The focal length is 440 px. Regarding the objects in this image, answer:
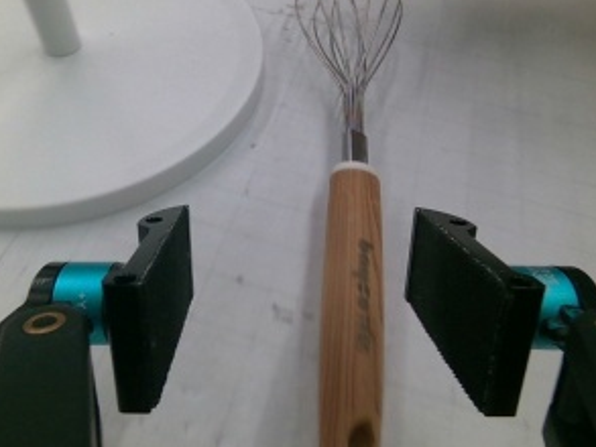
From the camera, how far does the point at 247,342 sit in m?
0.155

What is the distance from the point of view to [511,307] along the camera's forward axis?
0.075m

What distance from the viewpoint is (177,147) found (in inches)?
7.35

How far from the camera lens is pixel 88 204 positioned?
17.0 cm

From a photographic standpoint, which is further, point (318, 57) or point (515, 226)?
point (318, 57)

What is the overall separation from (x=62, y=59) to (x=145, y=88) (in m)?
0.048

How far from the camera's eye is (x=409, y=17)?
0.943 feet

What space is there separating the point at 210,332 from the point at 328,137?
11.3cm

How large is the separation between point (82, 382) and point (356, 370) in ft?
0.322

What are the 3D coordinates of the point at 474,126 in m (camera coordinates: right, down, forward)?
(0.090, -0.050, 0.235)

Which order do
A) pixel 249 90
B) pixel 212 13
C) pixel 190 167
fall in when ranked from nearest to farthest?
pixel 190 167 → pixel 249 90 → pixel 212 13

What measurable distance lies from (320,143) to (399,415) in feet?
0.407

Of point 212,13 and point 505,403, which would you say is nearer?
point 505,403

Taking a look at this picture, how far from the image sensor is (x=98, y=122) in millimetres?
189

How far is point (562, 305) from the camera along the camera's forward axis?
8.1 centimetres

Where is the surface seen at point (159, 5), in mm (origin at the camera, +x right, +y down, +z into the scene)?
(-79, -125, 242)

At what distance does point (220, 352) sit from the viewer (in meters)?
0.152

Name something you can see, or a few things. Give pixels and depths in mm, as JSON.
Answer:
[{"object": "handle", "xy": [352, 281], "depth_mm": 152}]
